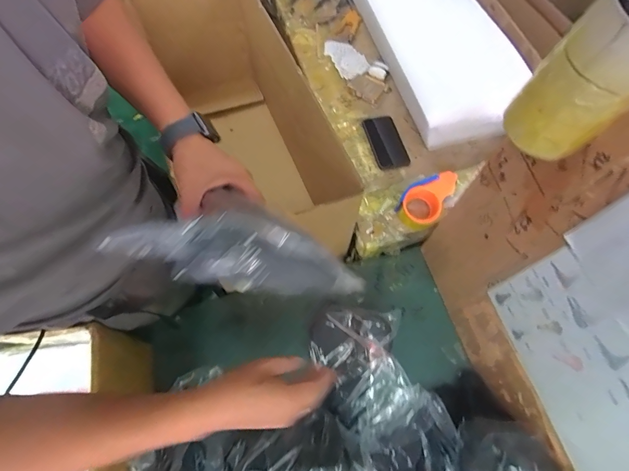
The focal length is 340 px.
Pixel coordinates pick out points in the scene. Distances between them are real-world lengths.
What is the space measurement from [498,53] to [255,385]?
0.92 metres

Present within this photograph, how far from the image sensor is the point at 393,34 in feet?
3.46

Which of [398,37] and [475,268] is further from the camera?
[398,37]

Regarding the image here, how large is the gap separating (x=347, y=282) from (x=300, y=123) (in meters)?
0.55

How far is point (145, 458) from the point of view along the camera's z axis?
50.3 cm

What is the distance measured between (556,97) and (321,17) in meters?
0.96

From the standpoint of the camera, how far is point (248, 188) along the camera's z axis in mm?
411

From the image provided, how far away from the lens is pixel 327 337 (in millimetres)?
644

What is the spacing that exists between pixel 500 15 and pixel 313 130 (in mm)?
592

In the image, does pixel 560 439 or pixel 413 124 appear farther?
pixel 413 124

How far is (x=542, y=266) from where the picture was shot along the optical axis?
0.46 metres

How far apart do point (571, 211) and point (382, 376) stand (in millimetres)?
397

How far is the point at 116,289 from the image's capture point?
19.46 inches

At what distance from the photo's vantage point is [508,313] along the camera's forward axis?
554 millimetres

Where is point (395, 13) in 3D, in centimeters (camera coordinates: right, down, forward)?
(25.4, -69.3, 105.6)

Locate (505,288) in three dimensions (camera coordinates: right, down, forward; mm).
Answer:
(310, 87, 549)

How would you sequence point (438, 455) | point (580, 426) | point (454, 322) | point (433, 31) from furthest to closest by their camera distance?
point (433, 31)
point (454, 322)
point (438, 455)
point (580, 426)

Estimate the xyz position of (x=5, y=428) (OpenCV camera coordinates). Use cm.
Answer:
(-28.2, 17.7, 30.9)

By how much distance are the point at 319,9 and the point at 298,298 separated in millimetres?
927

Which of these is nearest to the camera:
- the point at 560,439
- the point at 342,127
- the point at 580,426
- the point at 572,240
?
the point at 572,240

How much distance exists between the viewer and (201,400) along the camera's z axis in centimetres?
37.6

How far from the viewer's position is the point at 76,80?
0.28 metres
